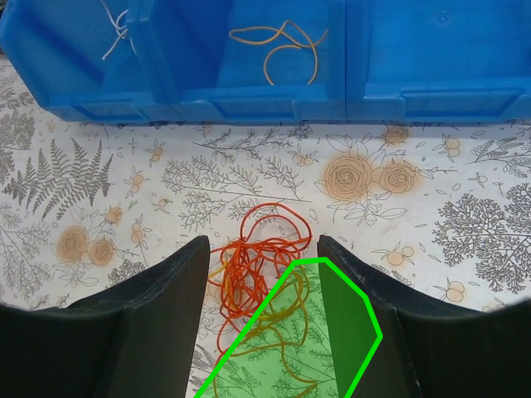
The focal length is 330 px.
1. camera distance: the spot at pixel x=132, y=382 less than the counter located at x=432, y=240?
Yes
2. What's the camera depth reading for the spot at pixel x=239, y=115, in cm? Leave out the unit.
29.3
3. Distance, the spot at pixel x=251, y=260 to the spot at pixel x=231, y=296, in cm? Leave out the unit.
3.5
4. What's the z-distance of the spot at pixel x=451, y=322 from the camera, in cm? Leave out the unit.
4.2
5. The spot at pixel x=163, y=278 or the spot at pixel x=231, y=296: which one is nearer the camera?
spot at pixel x=163, y=278
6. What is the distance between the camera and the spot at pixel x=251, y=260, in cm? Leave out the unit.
28.4
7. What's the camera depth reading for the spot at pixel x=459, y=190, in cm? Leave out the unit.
25.5
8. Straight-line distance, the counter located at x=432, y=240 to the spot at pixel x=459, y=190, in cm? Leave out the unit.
4.6
